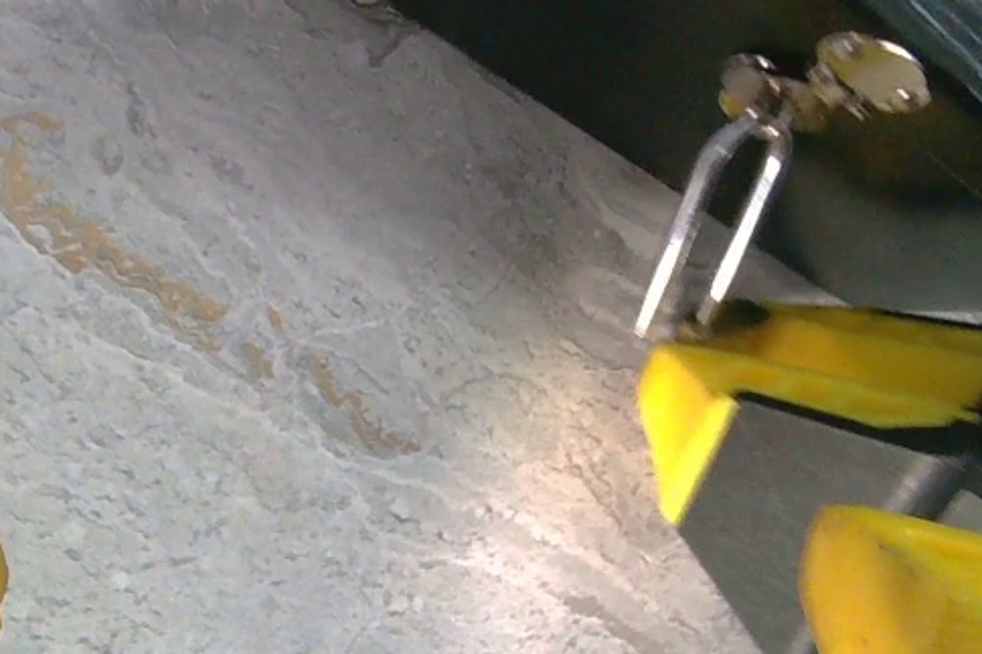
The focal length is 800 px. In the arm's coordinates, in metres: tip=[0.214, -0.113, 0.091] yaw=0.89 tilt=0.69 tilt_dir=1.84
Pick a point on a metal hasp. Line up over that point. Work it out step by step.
Metal hasp: at (865, 75)
Spot straight below the gripper: (232, 459)
Gap right in the image ≈ 0.088 m
Gap up in the image ≈ 0.070 m
Image right, in the arm's axes = (cos(yaw), sin(yaw)) = (cos(0.89), sin(0.89)) = (0.629, 0.777)
Image up, in the arm's axes = (-sin(yaw), cos(yaw)) = (-0.777, 0.629)
Move = gap right × image right + gap up × image up = 0.088 × (0.629, 0.777) + 0.070 × (-0.777, 0.629) = (0.001, 0.112) m
New position = tip + move = (0.214, -0.113) + (0.001, 0.112) = (0.215, -0.001) m
Distance to move = √(0.001² + 0.112²) = 0.112 m
Lined up already (within 0.02 m)? 0.112 ≥ 0.02, so no
